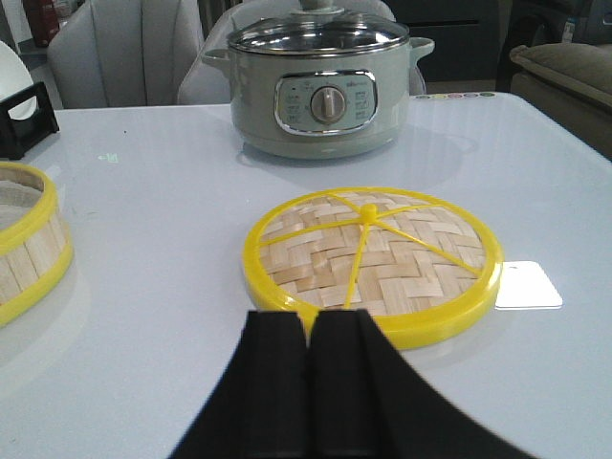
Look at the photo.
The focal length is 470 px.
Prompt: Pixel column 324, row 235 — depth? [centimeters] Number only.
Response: 39.9

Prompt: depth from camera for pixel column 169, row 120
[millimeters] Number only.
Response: 781

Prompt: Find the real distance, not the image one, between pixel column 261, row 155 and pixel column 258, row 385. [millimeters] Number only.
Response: 572

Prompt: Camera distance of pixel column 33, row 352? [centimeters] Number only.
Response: 34.4

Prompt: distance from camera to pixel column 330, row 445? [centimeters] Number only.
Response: 7.5

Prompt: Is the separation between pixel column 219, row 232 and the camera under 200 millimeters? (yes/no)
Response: No

